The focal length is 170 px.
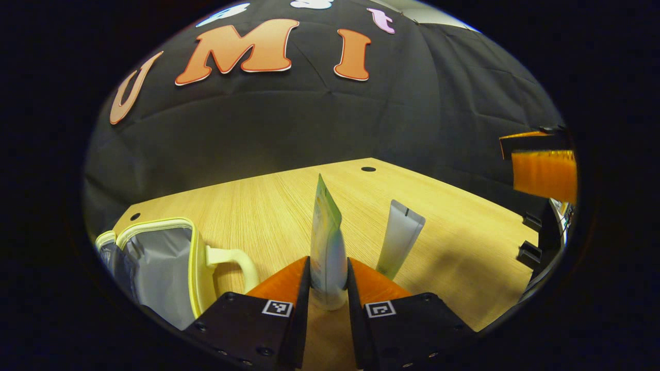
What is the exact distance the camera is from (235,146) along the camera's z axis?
219 millimetres

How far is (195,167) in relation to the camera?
0.630 feet

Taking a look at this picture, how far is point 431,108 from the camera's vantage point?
1.636ft

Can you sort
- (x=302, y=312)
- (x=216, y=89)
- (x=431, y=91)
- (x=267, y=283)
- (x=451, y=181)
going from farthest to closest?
(x=451, y=181), (x=431, y=91), (x=216, y=89), (x=267, y=283), (x=302, y=312)

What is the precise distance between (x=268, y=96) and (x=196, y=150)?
0.478 ft

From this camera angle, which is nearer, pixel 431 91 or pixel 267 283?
pixel 267 283

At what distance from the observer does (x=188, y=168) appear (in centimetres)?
18.4

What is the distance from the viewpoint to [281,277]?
9.7 centimetres

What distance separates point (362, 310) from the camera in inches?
2.36

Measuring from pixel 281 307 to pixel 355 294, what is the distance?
44 mm

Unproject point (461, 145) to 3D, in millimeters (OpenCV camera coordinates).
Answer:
(616, -228, 564)

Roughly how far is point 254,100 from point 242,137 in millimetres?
68

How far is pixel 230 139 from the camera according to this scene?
0.683ft

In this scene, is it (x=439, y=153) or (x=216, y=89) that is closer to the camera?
(x=216, y=89)

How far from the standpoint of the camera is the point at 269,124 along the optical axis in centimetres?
23.2

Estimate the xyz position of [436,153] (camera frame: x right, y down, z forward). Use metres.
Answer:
(0.473, -0.173, 0.601)

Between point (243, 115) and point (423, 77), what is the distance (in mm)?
669
